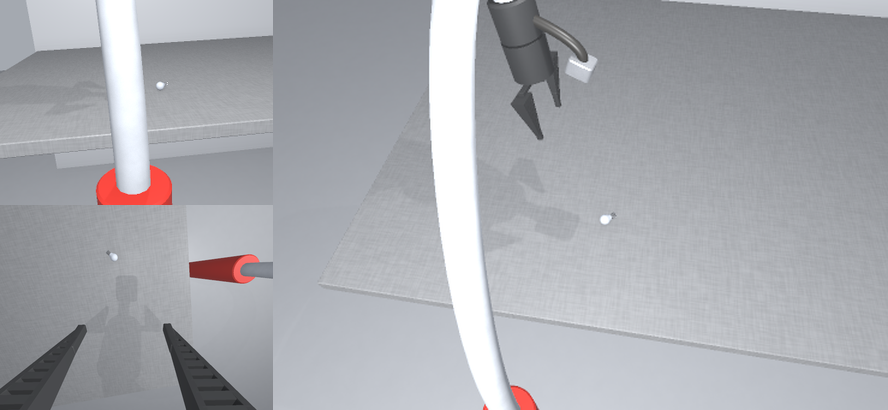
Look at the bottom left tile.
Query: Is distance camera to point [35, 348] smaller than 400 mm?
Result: No
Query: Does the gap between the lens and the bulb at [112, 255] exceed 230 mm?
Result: Yes
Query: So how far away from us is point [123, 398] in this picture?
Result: I'd estimate 163.8 cm.
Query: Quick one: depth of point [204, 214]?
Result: It's roughly 107.6 cm from the lens.
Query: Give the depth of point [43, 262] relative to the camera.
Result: Its depth is about 38.9 cm.
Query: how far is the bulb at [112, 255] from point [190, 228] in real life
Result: That's roughly 106.5 cm.
